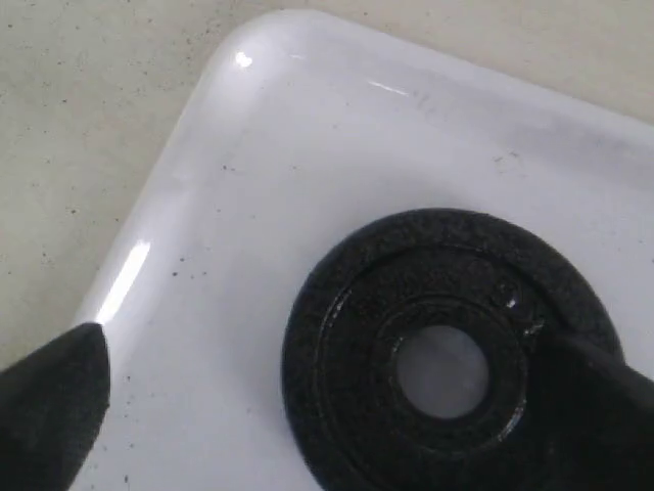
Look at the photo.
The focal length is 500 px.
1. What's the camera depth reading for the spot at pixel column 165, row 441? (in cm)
16.2
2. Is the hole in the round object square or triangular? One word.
Circular.
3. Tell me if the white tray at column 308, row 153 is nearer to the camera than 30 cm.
Yes
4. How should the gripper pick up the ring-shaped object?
Grip firmly between its center hole and outer rim.
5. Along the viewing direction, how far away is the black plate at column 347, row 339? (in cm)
14.1
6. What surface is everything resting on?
It all rests on a pale, speckled beige surface.
